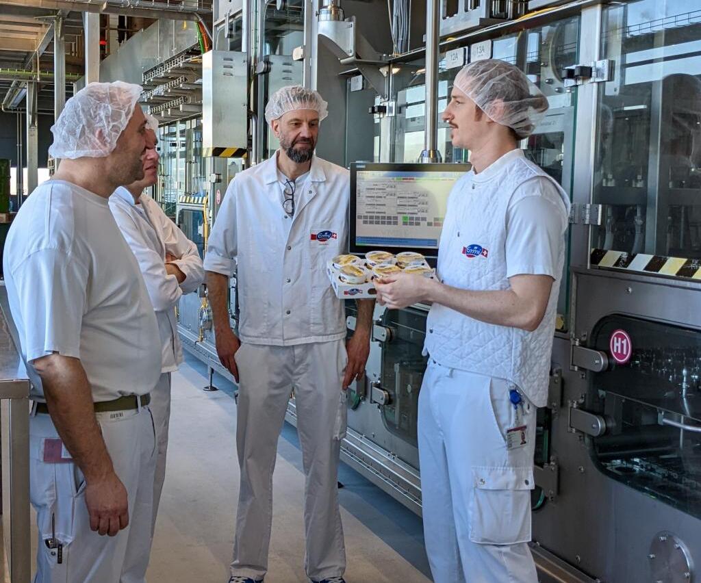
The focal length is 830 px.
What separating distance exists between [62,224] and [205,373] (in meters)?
4.87

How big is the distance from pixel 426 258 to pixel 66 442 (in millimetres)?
1335

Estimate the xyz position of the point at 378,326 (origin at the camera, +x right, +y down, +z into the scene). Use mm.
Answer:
(125, 156, 3758)

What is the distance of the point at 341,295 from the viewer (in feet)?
7.97

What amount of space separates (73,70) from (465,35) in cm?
855

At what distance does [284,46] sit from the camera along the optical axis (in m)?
4.80

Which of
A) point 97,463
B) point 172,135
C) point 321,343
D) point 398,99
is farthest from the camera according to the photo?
point 172,135

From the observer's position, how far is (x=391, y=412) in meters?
3.75

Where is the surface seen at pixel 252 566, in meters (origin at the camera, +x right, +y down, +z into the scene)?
(-0.34, 0.95, 2.88)

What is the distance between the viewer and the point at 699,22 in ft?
7.42

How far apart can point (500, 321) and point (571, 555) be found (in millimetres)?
1071

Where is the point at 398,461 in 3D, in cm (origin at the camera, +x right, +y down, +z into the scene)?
(21, 74, 363)

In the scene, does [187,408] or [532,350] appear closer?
[532,350]

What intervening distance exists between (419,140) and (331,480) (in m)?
1.60

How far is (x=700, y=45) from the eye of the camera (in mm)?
2260

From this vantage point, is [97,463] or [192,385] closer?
[97,463]

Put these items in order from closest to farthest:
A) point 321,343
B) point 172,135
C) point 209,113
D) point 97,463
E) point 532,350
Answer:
point 97,463, point 532,350, point 321,343, point 209,113, point 172,135

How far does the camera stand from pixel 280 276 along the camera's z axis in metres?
2.84

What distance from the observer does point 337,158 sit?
4348 mm

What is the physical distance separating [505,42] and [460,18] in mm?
200

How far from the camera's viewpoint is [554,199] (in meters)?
2.09

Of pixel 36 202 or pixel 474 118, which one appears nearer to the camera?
pixel 36 202

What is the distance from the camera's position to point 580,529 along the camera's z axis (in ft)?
8.70
